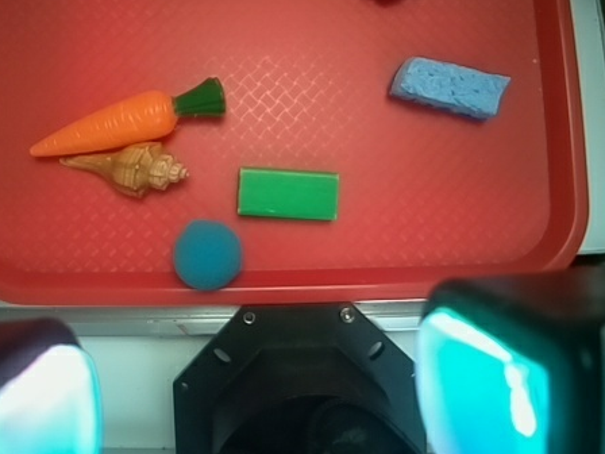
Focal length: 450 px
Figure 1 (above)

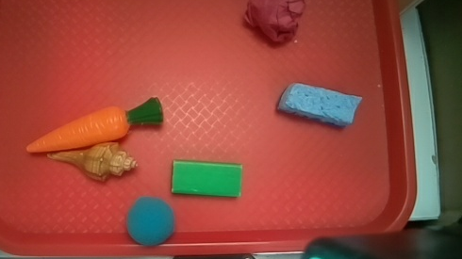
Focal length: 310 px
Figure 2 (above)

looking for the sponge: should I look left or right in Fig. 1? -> Right
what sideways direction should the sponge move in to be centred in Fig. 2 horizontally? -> Left
